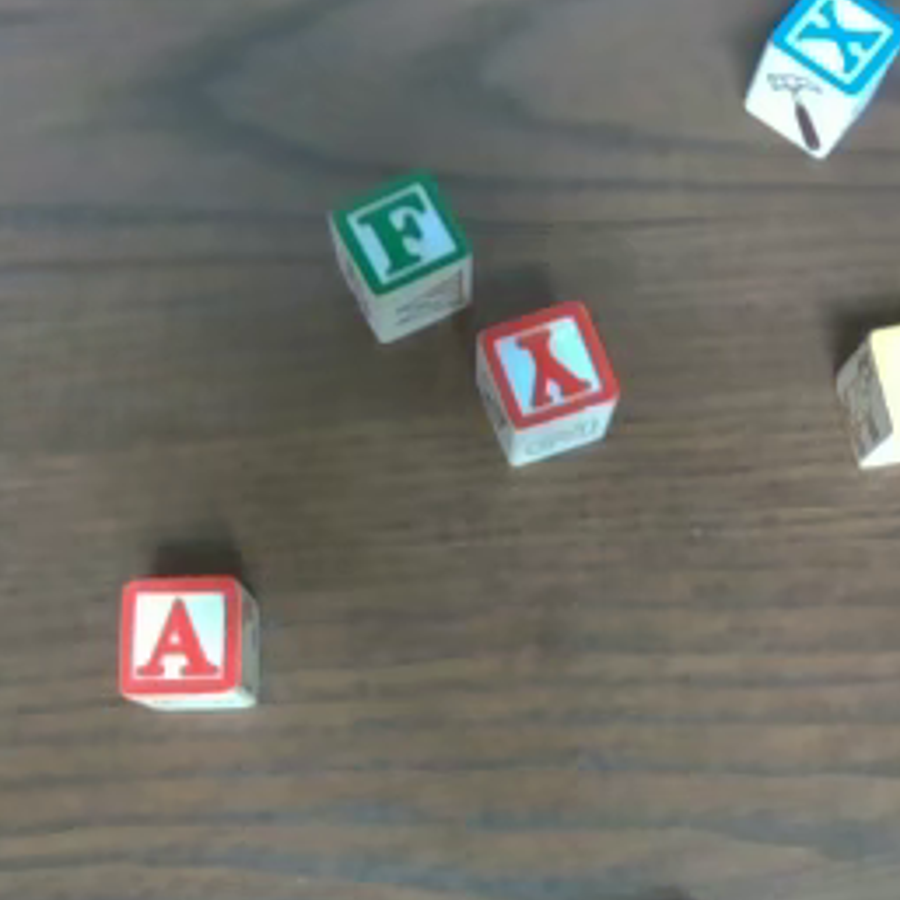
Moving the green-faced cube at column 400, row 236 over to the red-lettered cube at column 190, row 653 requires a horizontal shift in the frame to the left.
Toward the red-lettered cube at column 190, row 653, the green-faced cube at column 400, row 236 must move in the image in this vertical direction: down.
